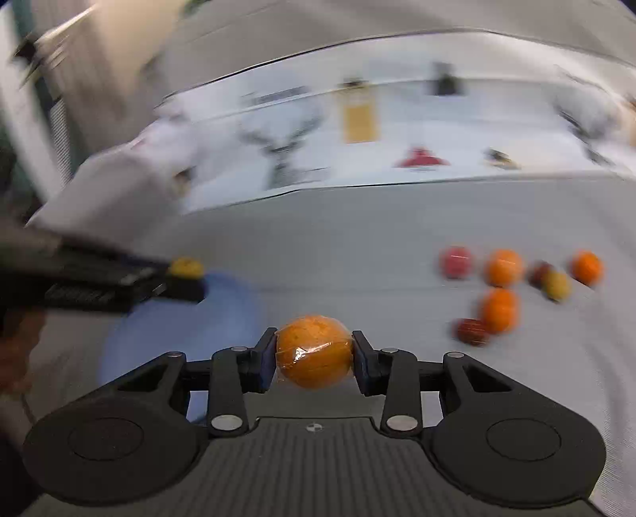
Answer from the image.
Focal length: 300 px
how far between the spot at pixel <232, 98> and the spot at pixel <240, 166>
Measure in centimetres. Estimated: 14.9 centimetres.
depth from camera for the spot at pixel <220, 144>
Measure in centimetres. Approximately 55.8 centimetres.
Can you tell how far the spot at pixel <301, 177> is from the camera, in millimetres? Approximately 516 millimetres.
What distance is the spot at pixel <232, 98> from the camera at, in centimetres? I'd say 52.3 centimetres.
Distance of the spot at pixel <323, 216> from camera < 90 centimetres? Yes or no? yes
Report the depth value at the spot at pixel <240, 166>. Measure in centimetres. 57.0 centimetres, roughly.
